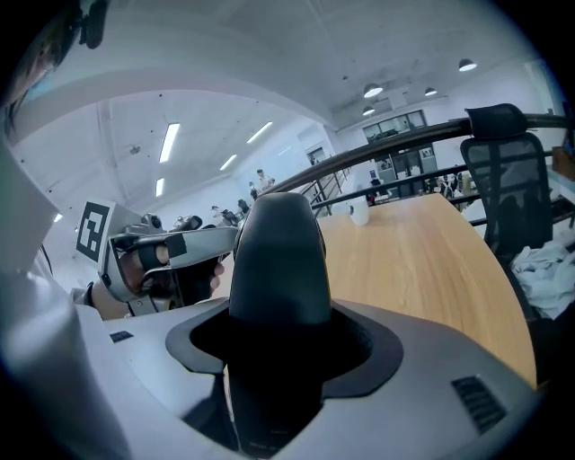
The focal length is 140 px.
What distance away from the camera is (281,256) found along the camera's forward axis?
0.287 feet

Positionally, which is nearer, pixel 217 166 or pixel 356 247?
pixel 356 247

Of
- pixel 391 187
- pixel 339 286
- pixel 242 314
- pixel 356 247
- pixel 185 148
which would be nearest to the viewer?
pixel 242 314

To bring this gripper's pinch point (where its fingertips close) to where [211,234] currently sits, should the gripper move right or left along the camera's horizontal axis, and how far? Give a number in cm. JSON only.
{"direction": "left", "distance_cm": 6.0}

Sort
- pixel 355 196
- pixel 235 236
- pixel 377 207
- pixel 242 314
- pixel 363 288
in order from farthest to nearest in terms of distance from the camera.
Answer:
1. pixel 355 196
2. pixel 377 207
3. pixel 363 288
4. pixel 235 236
5. pixel 242 314

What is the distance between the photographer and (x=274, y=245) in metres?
0.091

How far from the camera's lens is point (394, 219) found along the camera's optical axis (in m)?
0.403

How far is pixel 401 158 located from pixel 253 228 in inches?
267.53

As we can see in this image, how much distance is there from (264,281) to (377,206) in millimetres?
639

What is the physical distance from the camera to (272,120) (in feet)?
12.749

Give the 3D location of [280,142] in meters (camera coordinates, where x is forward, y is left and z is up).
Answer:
(4.526, 0.200, 3.274)

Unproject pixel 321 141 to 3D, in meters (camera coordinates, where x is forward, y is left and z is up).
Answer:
(4.207, -1.235, 3.137)

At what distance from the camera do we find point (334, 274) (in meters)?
0.347

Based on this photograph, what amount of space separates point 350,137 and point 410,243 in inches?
252.65

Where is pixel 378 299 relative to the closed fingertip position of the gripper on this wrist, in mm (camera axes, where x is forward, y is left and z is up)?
(119, -194, -87)

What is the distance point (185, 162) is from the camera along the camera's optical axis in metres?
3.650

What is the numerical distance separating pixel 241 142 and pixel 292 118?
2025 millimetres

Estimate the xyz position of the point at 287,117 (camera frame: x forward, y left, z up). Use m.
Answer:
(3.838, -0.062, 3.860)

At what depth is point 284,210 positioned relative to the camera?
0.335 feet

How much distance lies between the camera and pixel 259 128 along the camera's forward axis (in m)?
4.013

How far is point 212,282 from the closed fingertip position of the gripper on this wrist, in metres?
0.085

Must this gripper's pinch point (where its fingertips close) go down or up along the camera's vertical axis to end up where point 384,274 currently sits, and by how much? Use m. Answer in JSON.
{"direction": "down", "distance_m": 0.049}

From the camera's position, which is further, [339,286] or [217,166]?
[217,166]

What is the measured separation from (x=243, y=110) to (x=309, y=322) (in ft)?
15.217

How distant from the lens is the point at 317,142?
4.258m

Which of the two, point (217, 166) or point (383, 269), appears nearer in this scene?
point (383, 269)

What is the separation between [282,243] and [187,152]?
500.2 centimetres
